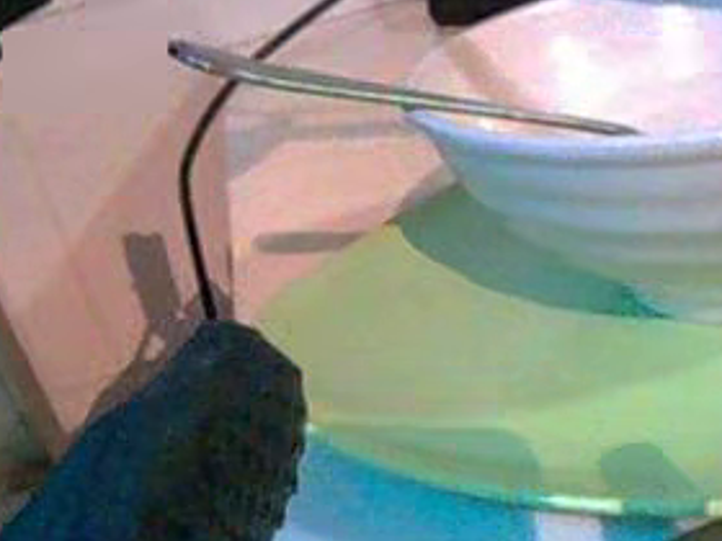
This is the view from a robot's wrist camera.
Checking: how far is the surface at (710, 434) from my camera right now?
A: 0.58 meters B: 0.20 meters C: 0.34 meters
B
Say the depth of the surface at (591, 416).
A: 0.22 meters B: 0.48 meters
A
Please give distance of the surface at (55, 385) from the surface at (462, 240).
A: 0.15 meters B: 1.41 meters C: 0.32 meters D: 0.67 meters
D
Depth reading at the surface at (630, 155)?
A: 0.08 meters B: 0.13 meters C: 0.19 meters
C
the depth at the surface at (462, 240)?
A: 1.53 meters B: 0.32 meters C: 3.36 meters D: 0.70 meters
B
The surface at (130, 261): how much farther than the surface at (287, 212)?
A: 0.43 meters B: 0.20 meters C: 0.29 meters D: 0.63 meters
A
